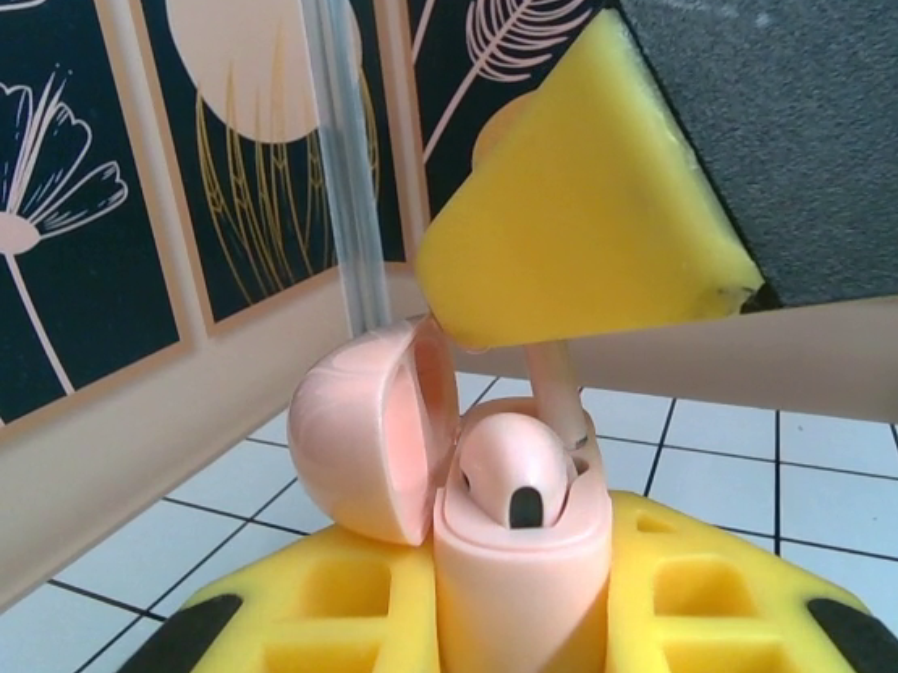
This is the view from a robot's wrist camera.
Counting objects from the left edge of the photo, would the lid be counted before the pink earbud @ (515, 463)? -> yes
A curtain drawn across the picture starting from the right side would cover which first, the pink earbud @ (515, 463) or the lid? -> the pink earbud
